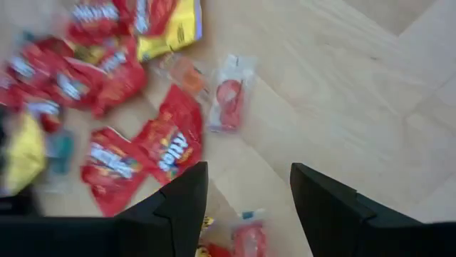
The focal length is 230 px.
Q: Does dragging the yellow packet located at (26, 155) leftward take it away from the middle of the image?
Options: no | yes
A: yes
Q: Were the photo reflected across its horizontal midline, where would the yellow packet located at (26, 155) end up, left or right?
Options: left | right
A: left
